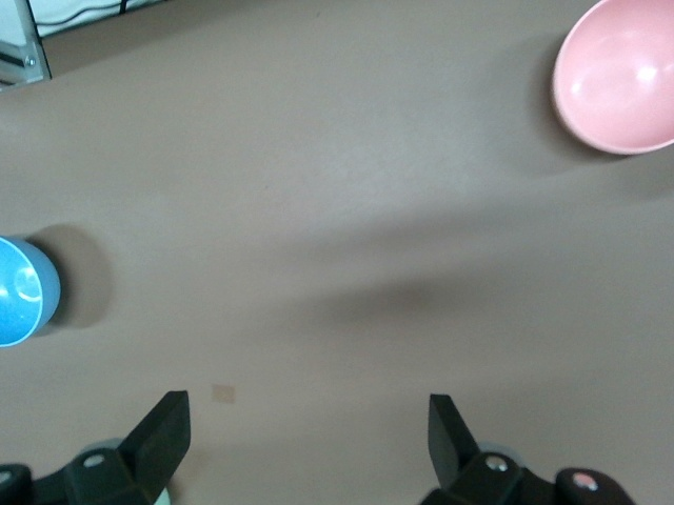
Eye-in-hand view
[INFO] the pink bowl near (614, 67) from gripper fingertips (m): 0.42
